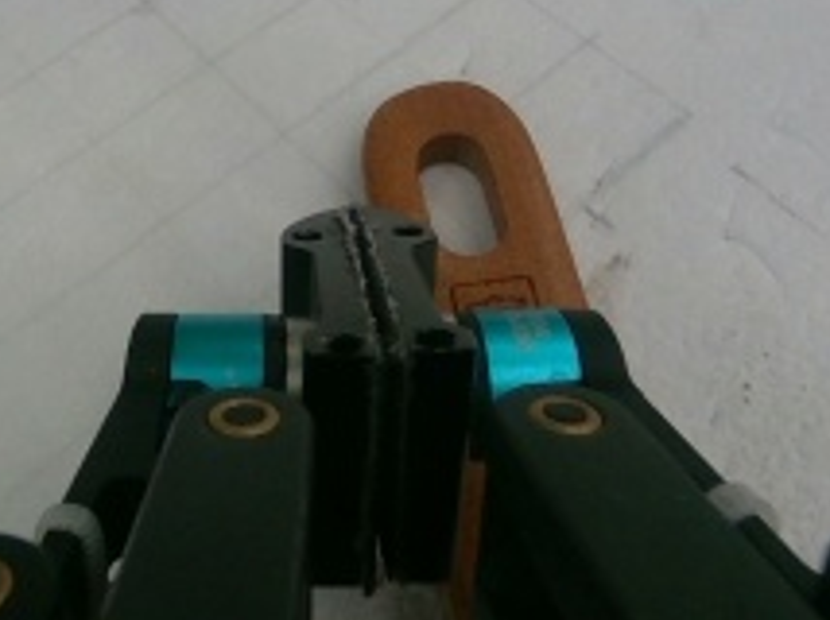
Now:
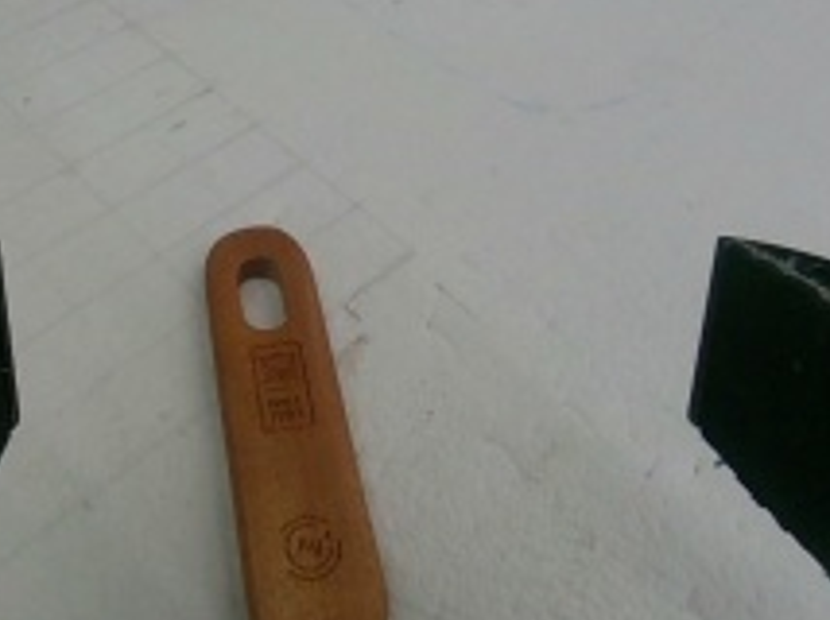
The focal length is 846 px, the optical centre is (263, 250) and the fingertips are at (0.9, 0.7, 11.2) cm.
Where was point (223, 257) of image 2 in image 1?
[390, 136]
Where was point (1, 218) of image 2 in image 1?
[50, 85]
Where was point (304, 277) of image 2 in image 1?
[525, 162]
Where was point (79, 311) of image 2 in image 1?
[171, 224]
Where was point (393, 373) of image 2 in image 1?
[677, 319]
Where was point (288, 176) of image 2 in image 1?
[476, 0]
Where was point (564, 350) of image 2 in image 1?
out of view
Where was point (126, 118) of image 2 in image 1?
out of view
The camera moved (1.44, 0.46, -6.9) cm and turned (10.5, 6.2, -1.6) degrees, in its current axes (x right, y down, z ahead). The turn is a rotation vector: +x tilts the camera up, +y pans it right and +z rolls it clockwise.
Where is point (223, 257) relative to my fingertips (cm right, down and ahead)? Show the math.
Same point in image 1: (390, 136)
Lens distortion: small
With the camera's turn undone = (390, 136) rotated by (-10.5, -6.2, 1.6) degrees = (298, 295)
Shift in x = 298 - 223 = 75 px
Pixels from centre = 298 - 263 = 35 px
Depth = (focal length * move right - pixels from centre * move ahead) / shift = (846 * 1.44 - 35 * (-6.9)) / 75 = (1218.24 - (-241.5)) / 75 = 1459.74 / 75 = 19.5 cm
Right of the camera = (x - centre x) * depth / focal length = (223 - 263) * 19.5 / 846 = -0.9 cm
Down from the camera = (y - centre y) * depth / focal length = (257 - 250) * 19.5 / 846 = 0.2 cm
Offset = (right, down, depth) - fingertips = (-0.9, 0.2, 19.5) - (0.9, 0.7, 11.2) = (-1.8, -0.5, 8.3) cm
Between the fingers? no
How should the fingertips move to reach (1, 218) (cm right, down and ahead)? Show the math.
Same point in image 1: (50, 85)
Lens distortion: small
With the camera's turn undone = (50, 85) rotated by (-10.5, -6.2, 1.6) degrees = (-43, 232)
Shift in x = -43 - 1 = -44 px
Pixels from centre = -43 - 263 = -306 px
Depth = (focal length * move right - pixels from centre * move ahead) / shift = (846 * 1.44 - (-306) * (-6.9)) / (-44) = (1218.24 - 2111.4) / (-44) = -893.16 / (-44) = 20.3 cm
Right of the camera = (x - centre x) * depth / focal length = (1 - 263) * 20.3 / 846 = -6.3 cm
Down from the camera = (y - centre y) * depth / focal length = (218 - 250) * 20.3 / 846 = -0.8 cm
Offset = (right, down, depth) - fingertips = (-6.3, -0.8, 20.3) - (0.9, 0.7, 11.2) = (-7.2, -1.5, 9.1) cm
Between the fingers? no
